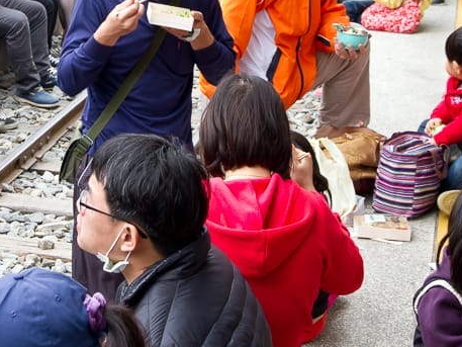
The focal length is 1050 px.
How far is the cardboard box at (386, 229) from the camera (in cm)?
530.5
